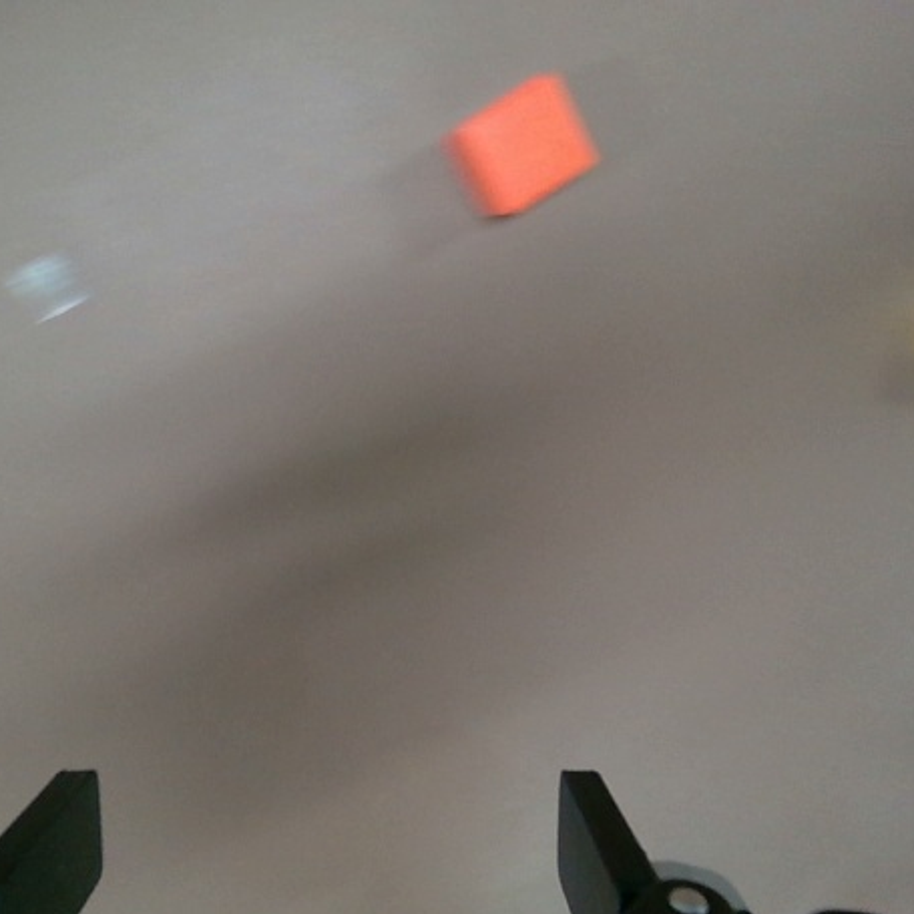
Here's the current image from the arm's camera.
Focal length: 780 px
**In image space from the wrist cam, does the gripper go up or down toward the block at 525,145?**
up

**Is the block at 525,145 to the gripper's left or to its right?**
right

**Guess how far the block at 525,145 is from the lens.**
~39 cm

